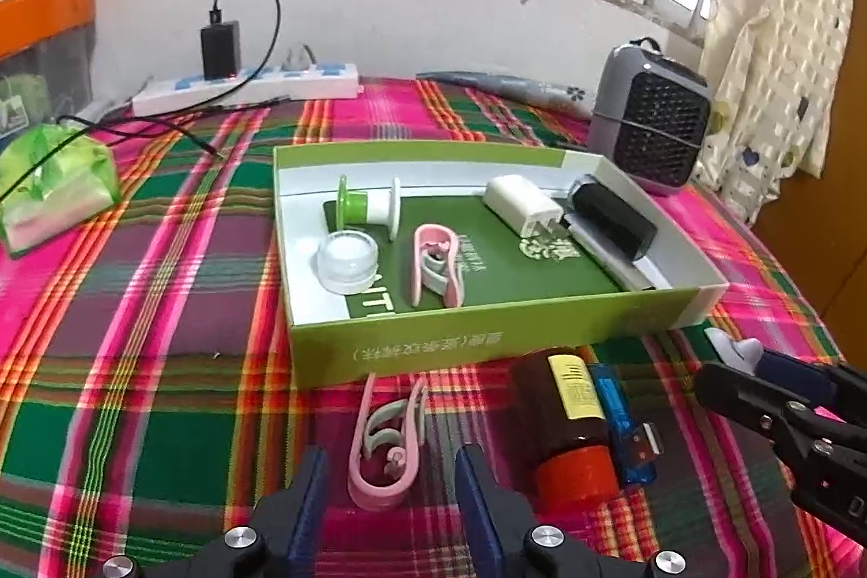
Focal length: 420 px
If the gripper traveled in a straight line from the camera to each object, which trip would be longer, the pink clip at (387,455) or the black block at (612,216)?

the black block

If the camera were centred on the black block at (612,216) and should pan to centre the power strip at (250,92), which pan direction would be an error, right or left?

right

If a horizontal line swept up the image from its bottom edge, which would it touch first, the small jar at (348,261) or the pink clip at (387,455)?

the pink clip

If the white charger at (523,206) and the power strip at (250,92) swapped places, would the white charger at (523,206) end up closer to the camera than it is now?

no

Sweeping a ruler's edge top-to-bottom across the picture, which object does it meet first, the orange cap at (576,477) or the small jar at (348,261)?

the small jar

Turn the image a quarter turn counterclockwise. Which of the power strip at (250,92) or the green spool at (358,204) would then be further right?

the green spool

